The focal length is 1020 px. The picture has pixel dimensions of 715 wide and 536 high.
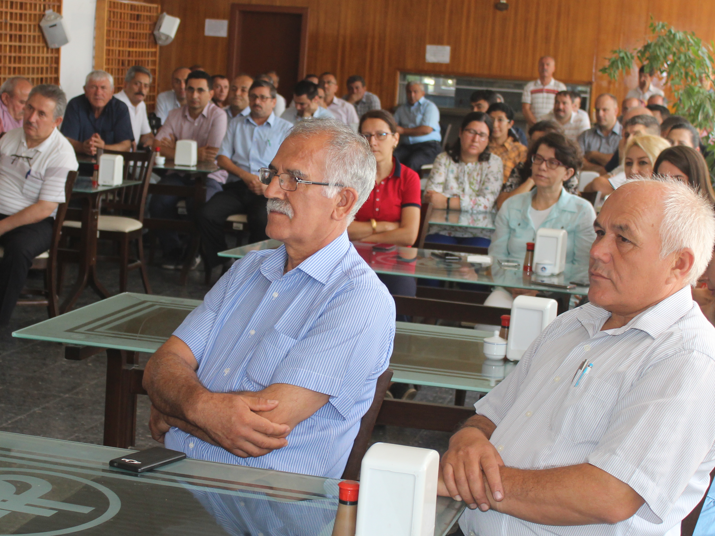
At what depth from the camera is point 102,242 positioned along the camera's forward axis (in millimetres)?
8285

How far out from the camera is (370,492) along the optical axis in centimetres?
149

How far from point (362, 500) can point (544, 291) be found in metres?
2.73

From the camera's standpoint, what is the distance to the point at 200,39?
1350 centimetres

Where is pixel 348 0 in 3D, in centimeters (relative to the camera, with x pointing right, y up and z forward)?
(-12, 351, 1329)

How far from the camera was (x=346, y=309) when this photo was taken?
214 centimetres

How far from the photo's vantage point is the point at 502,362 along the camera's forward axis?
9.46ft

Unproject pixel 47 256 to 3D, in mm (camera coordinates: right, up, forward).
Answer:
(-1737, 65, 5575)

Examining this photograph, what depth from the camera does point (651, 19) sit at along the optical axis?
10183 millimetres

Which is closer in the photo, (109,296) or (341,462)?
(341,462)

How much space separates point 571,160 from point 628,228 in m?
2.84

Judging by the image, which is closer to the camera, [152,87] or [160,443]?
[160,443]

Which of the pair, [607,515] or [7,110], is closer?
[607,515]

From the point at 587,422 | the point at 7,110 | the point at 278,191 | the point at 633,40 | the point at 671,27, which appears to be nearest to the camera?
the point at 587,422

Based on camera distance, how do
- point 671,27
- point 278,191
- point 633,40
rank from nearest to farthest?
point 278,191 < point 671,27 < point 633,40

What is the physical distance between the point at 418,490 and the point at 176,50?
41.9 ft

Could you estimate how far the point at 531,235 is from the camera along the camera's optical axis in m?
4.75

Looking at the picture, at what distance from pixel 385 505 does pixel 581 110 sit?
11.3 meters

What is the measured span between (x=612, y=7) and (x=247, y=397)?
1196cm

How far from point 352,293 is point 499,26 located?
454 inches

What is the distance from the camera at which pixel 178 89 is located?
30.3 ft

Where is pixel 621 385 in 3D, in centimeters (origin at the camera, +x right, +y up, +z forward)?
(46, -21, 183)

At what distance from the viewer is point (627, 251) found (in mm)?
1897
